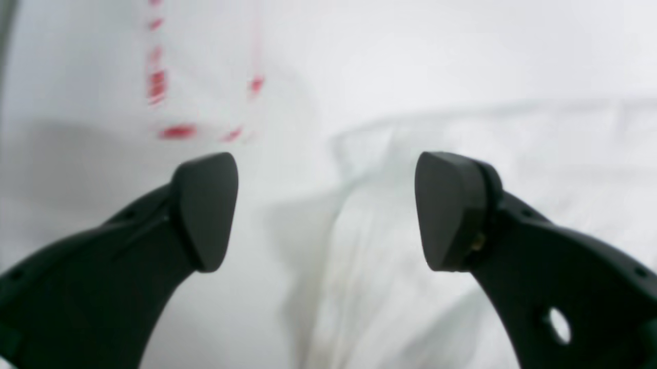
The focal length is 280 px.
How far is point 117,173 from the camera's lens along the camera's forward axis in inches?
7.98

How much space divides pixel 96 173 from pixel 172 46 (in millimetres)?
109

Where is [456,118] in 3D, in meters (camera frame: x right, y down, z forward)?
(0.087, -0.049, 0.199)

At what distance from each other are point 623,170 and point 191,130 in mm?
308

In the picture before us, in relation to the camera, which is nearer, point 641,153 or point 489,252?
point 489,252

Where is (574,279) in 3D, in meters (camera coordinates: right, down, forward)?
(0.047, 0.018, 0.054)

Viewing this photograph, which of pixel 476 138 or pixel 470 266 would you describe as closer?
pixel 470 266

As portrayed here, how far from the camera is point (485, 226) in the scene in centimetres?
7.1

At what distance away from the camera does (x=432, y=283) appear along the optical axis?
20.5 cm

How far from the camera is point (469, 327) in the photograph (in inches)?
8.05

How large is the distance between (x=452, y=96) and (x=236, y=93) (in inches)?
6.15

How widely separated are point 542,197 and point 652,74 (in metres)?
0.110

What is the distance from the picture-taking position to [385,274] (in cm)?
20.6

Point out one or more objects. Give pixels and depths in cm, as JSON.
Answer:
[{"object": "T-shirt", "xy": [411, 297], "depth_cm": 20.6}]

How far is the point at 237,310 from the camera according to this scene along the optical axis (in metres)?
0.206

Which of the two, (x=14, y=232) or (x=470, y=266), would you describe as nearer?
(x=470, y=266)

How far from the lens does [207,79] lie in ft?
0.669

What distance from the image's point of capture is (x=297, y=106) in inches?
8.05
